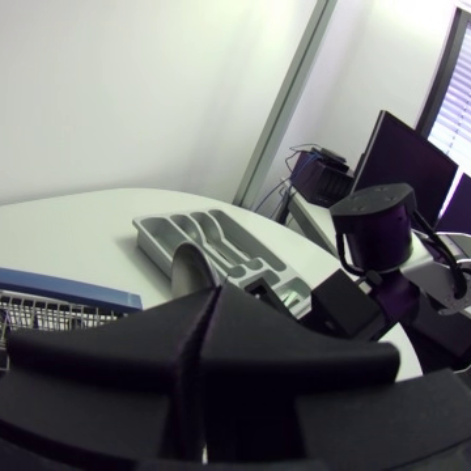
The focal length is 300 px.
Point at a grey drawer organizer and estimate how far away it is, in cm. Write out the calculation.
Pixel: (245, 262)
Edges: (133, 224), (297, 275)
Apparent size = √((297 − 133)² + (275 − 224)²) = 172 px
True size ≈ 38.7 cm
Depth = focal length × true size / apparent size = 300 × 38.7 / 172 = 67.5 cm
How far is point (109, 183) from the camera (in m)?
0.82
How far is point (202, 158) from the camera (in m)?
1.12
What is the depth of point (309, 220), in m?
1.26
